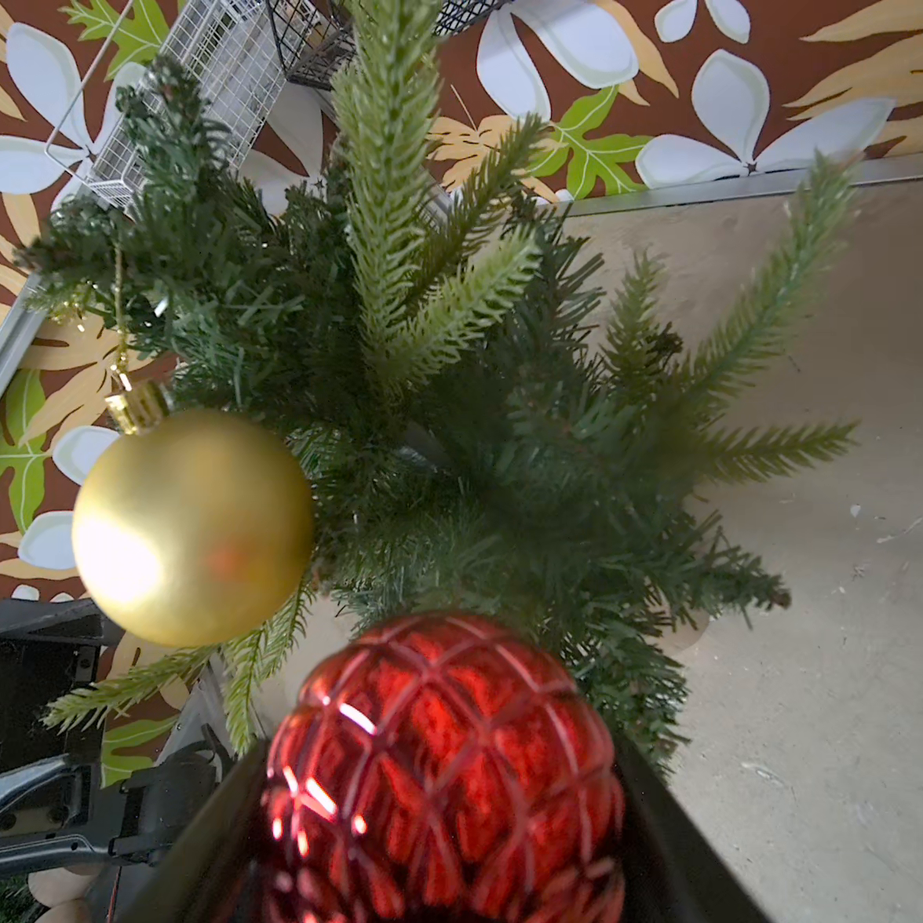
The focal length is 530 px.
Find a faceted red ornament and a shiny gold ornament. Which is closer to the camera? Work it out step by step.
Faceted red ornament: pixel (444, 802), depth ≈ 6.6 cm
Shiny gold ornament: pixel (193, 501), depth ≈ 12.2 cm
Comparison: 6.6 < 12.2
Closer to the camera: faceted red ornament
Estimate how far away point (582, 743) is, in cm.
7.3
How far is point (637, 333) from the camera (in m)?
0.19
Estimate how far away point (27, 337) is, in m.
0.59
